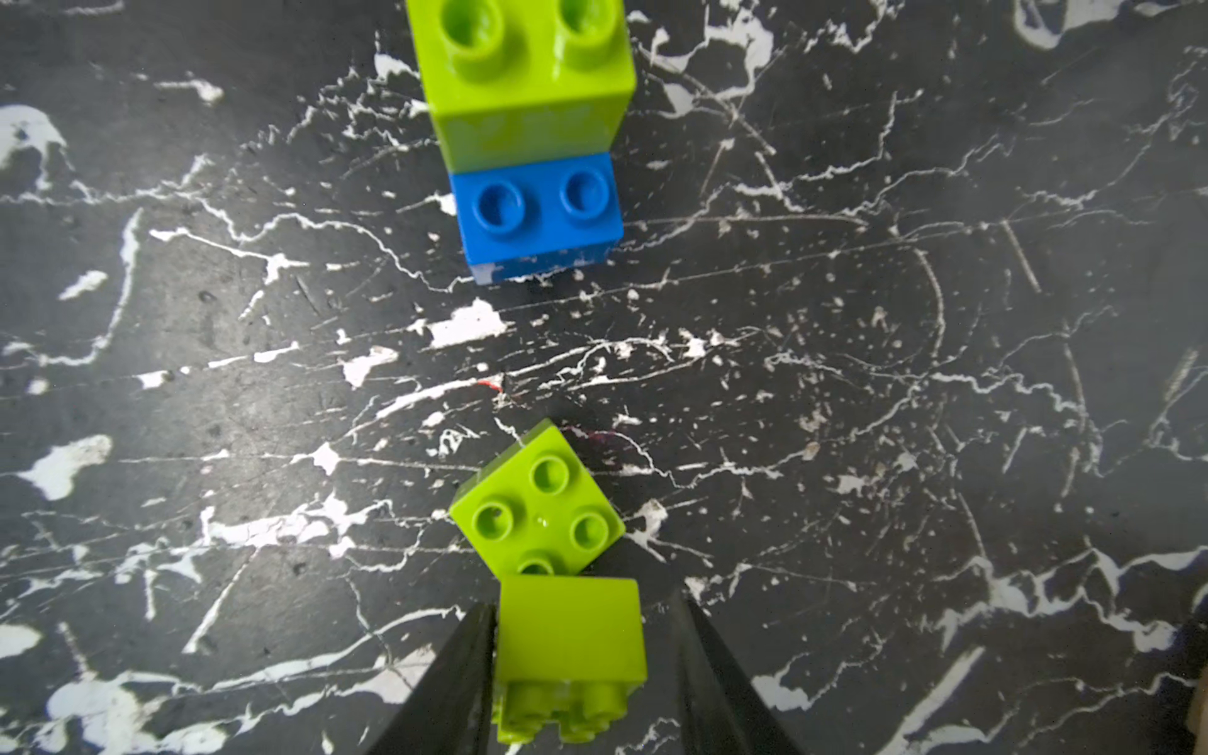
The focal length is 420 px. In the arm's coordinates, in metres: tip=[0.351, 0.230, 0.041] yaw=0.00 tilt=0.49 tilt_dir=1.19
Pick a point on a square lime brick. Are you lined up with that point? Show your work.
Square lime brick: pixel (535, 514)
Spot straight below the gripper: (589, 624)
Gap right in the picture ≈ -0.012 m
Gap up in the picture ≈ 0.021 m
Picture right, in the arm's axes = (cos(yaw), sin(yaw)) = (cos(0.00), sin(0.00)) = (1.000, 0.000)
Picture up, in the arm's axes = (-sin(yaw), cos(yaw)) = (0.000, 1.000)
Move = gap right × picture right + gap up × picture up = -0.012 × (1.000, 0.000) + 0.021 × (0.000, 1.000) = (-0.012, 0.021) m
Target = tip + move = (0.351, 0.230) + (-0.012, 0.021) = (0.339, 0.251) m
Length of the move = √((-0.012)² + 0.021²) = 0.024 m
Lined up (within 0.02 m)? 0.024 ≥ 0.02, so no
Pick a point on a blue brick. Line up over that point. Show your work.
Blue brick: pixel (538, 213)
Spot straight below the gripper: (589, 624)
Gap right in the picture ≈ -0.013 m
Gap up in the picture ≈ 0.081 m
Picture right, in the arm's axes = (cos(yaw), sin(yaw)) = (cos(0.00), sin(0.00)) = (1.000, 0.000)
Picture up, in the arm's axes = (-sin(yaw), cos(yaw)) = (0.000, 1.000)
Move = gap right × picture right + gap up × picture up = -0.013 × (1.000, 0.000) + 0.081 × (0.000, 1.000) = (-0.013, 0.081) m
Target = tip + move = (0.351, 0.230) + (-0.013, 0.081) = (0.338, 0.311) m
Length of the move = √((-0.013)² + 0.081²) = 0.082 m
Lined up before moving (within 0.02 m)? 0.082 ≥ 0.02, so no
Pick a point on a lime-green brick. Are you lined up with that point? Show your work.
Lime-green brick: pixel (526, 67)
Spot straight below the gripper: (589, 624)
Gap right in the picture ≈ -0.017 m
Gap up in the picture ≈ 0.094 m
Picture right, in the arm's axes = (cos(yaw), sin(yaw)) = (cos(0.00), sin(0.00)) = (1.000, 0.000)
Picture up, in the arm's axes = (-sin(yaw), cos(yaw)) = (0.000, 1.000)
Move = gap right × picture right + gap up × picture up = -0.017 × (1.000, 0.000) + 0.094 × (0.000, 1.000) = (-0.017, 0.094) m
Target = tip + move = (0.351, 0.230) + (-0.017, 0.094) = (0.334, 0.324) m
Length of the move = √((-0.017)² + 0.094²) = 0.096 m
Lined up (within 0.02 m)? 0.096 ≥ 0.02, so no
